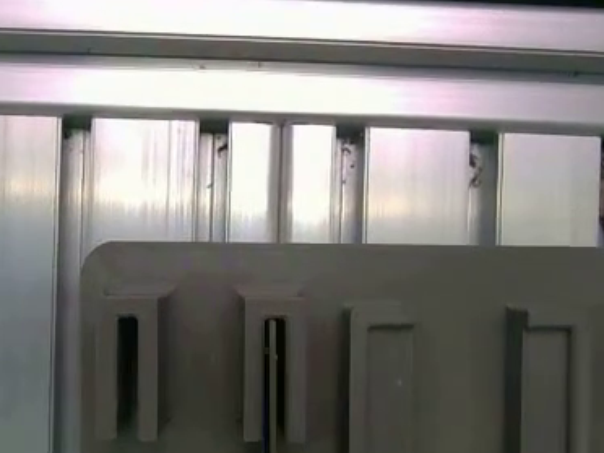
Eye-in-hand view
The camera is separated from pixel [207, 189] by 189 millimetres.
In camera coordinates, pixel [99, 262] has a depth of 173 millimetres.
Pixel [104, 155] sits 183 millimetres from the camera.
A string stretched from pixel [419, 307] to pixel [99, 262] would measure 90 millimetres.
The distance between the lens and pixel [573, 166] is 201 millimetres.
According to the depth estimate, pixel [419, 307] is 183 millimetres from the camera.
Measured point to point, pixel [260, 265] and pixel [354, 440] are 53 millimetres apart.
